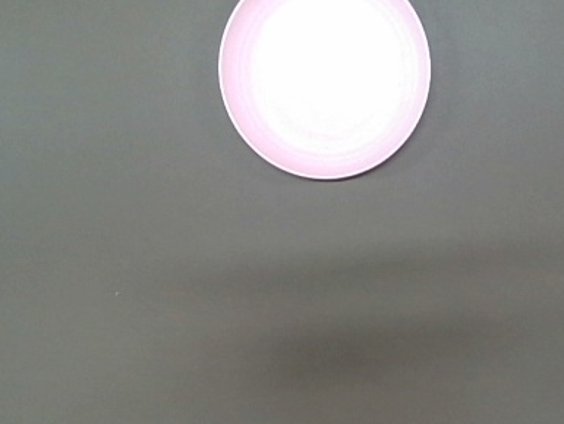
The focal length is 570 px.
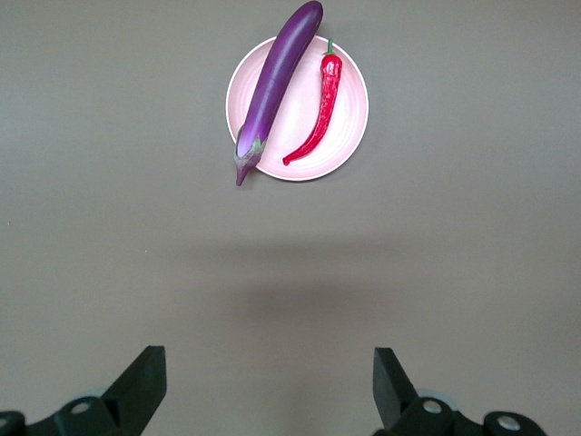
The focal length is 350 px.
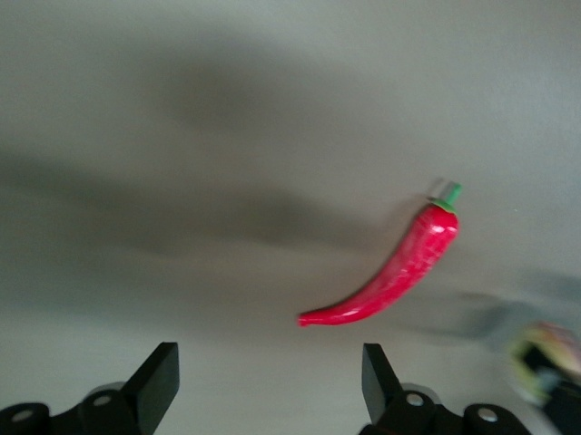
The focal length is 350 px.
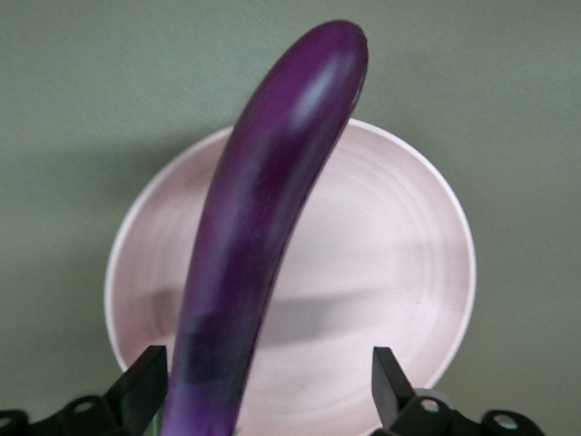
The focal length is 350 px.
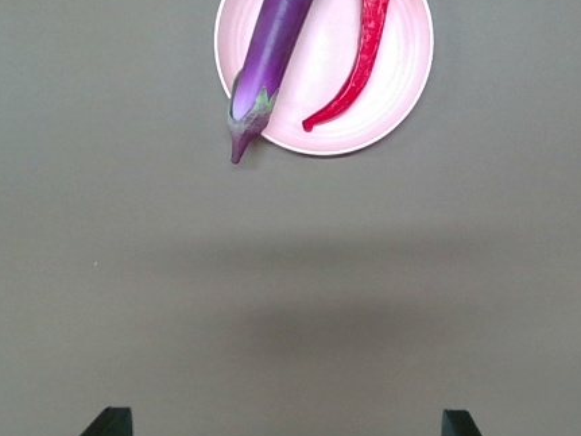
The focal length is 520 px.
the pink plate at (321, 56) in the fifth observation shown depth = 0.48 m
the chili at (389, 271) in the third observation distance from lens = 0.30 m
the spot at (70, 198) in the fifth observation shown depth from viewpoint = 0.54 m
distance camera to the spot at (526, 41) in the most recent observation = 0.47 m
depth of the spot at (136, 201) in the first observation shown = 0.61 m
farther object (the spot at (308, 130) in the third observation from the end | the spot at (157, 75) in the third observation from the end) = the spot at (308, 130) in the third observation from the end
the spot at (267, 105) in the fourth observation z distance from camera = 0.12 m
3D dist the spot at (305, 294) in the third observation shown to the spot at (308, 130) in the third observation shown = 0.14 m
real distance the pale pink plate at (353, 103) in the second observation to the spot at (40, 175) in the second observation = 0.48 m
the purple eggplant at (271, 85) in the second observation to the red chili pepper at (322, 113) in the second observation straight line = 0.08 m
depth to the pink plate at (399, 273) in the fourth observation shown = 0.20 m
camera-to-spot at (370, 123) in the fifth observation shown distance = 0.48 m
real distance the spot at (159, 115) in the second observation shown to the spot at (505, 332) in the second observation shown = 0.62 m
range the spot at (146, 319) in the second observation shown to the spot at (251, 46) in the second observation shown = 0.45 m
